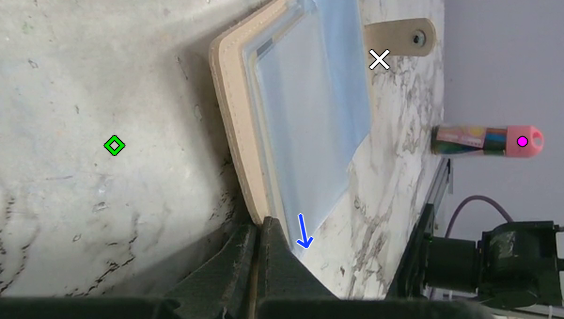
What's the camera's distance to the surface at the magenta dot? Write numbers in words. Fifty-three centimetres
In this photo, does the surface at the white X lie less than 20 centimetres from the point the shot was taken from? No
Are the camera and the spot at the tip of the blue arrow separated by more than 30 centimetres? No
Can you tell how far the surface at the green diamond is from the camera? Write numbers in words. Ten centimetres
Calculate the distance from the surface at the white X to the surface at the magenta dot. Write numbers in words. Thirty-three centimetres
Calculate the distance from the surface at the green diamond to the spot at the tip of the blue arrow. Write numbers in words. Eleven centimetres
